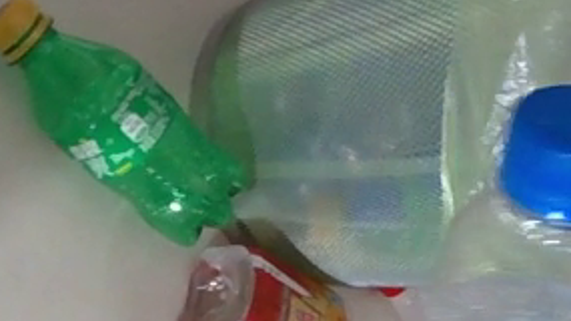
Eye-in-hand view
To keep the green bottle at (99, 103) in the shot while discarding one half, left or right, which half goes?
right
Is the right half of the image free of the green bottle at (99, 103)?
yes
